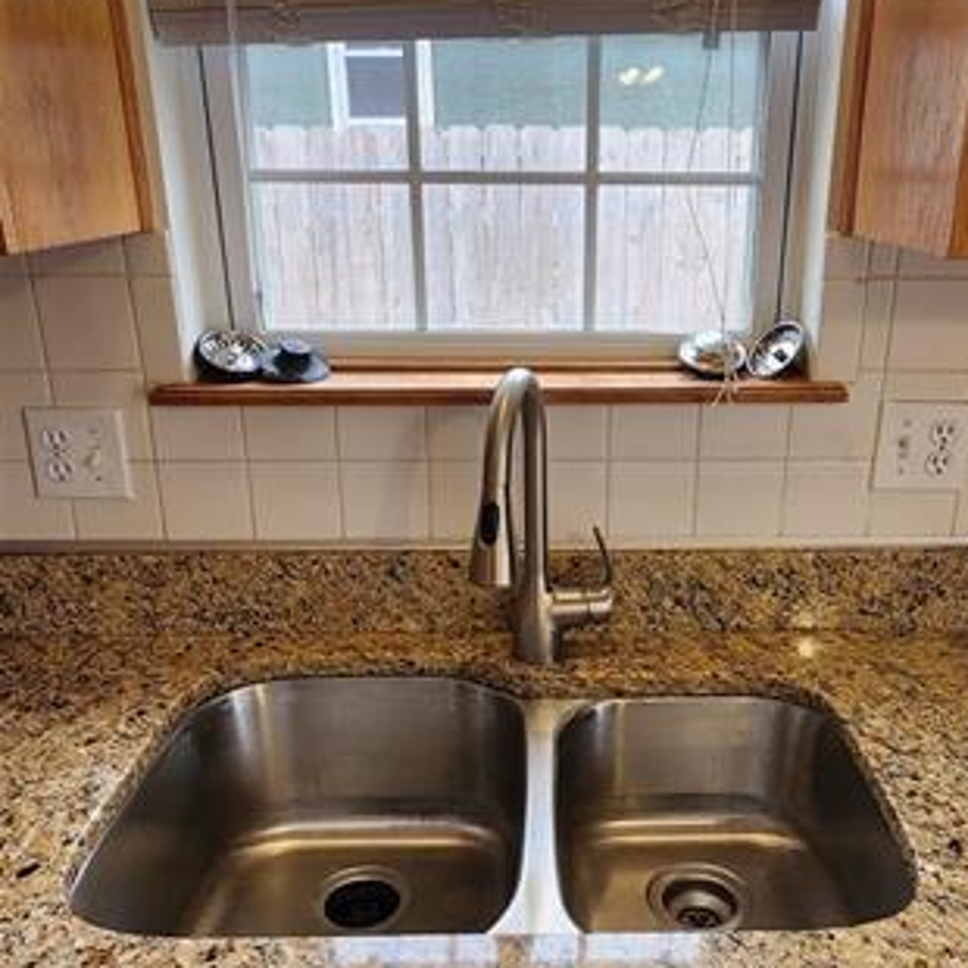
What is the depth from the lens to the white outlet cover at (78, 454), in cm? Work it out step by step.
Edges: (28, 452), (128, 452)
True span across the line of sight: about 11.3 cm
Span in the image = 128 - 28 = 100 px
Focal length: about 1100 px
Distance = focal length * true span / span in the image = 1100 * 11.3 / 100 = 124.3 cm
